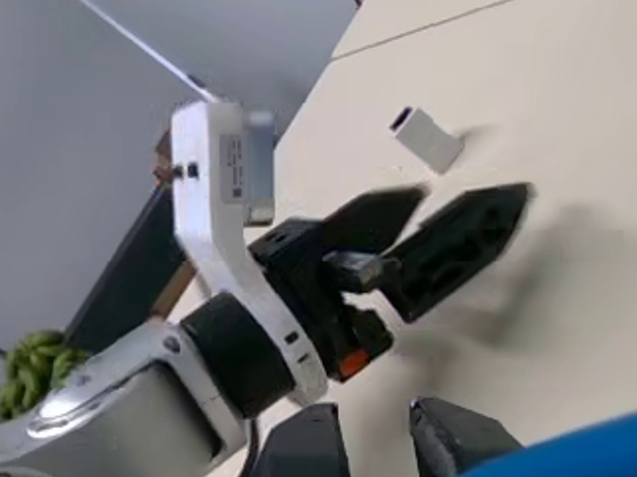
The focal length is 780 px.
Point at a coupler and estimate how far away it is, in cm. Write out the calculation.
Pixel: (428, 137)
Edges: (397, 115), (454, 160)
Apparent size = sqrt((454 - 397)**2 + (160 - 115)**2) = 73 px
Physical size ~ 3.7 cm
Depth = focal length * physical size / apparent size = 780 * 3.7 / 73 = 39.5 cm
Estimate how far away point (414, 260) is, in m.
0.287
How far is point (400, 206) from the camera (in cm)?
32.1
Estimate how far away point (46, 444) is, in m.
0.250
